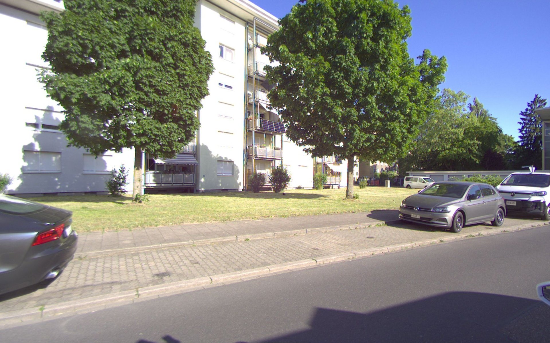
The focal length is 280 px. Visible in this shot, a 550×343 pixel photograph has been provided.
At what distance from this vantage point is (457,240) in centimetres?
724

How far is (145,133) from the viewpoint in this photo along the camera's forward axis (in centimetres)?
1013

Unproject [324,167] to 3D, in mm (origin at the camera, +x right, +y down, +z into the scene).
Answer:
(6966, -876, 41420)

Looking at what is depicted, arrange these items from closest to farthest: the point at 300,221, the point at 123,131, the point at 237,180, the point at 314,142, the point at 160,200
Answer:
the point at 300,221
the point at 123,131
the point at 160,200
the point at 314,142
the point at 237,180

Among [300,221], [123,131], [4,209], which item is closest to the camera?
[4,209]

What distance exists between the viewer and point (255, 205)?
12226 mm

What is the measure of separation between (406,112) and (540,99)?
85069 millimetres

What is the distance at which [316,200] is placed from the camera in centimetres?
1499

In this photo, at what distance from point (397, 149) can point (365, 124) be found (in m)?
2.82

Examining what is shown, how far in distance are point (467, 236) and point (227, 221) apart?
22.0 feet

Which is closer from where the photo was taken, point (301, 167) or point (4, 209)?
point (4, 209)

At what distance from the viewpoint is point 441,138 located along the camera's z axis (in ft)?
172

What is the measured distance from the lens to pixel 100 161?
2172 cm

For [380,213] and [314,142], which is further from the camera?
[314,142]

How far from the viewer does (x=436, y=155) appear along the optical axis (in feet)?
167

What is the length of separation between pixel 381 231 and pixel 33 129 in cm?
2235

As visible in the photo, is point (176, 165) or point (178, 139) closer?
point (178, 139)

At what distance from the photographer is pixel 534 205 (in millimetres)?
11004

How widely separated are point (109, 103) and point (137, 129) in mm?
1242

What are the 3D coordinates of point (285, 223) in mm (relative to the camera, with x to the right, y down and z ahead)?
(245, 1409, 8279)

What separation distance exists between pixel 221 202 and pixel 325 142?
608 centimetres

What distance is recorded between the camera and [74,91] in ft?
30.7

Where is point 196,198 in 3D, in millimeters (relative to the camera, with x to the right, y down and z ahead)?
(-4409, 1309, 15416)
